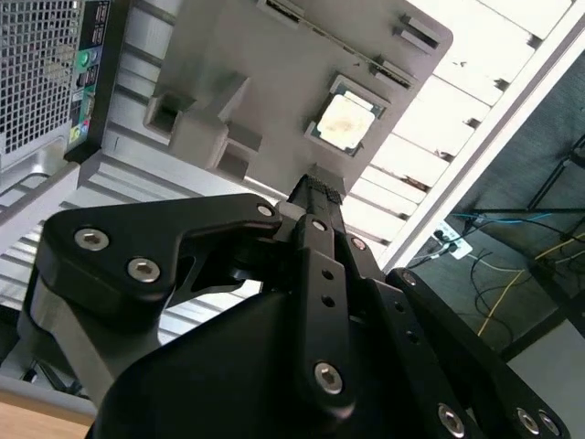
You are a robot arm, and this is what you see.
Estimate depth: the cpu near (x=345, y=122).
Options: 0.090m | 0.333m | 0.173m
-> 0.333m
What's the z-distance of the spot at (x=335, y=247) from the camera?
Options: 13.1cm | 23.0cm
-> 13.1cm
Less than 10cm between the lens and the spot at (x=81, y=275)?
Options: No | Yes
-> Yes
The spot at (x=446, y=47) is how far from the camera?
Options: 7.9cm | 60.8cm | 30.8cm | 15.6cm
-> 30.8cm
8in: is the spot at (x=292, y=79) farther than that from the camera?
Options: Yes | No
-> Yes
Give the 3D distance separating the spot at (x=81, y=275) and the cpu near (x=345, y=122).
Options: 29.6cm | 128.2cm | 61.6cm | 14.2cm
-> 29.6cm
